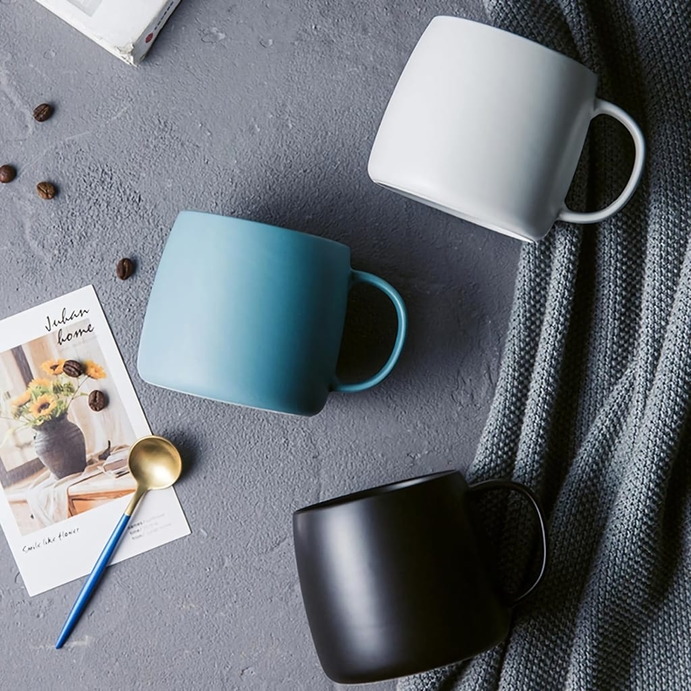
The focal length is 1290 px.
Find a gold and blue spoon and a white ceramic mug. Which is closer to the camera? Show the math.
Gold and blue spoon: pixel (148, 476), depth ≈ 69.4 cm
White ceramic mug: pixel (492, 131), depth ≈ 60.3 cm
Comparison: 60.3 < 69.4
Answer: white ceramic mug
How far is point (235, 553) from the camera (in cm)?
69.9
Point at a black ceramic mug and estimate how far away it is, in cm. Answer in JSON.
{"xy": [401, 577], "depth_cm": 59.3}
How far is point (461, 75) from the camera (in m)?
0.604
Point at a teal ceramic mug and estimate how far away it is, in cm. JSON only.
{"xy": [254, 315], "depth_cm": 62.2}
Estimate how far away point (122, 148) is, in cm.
70.1
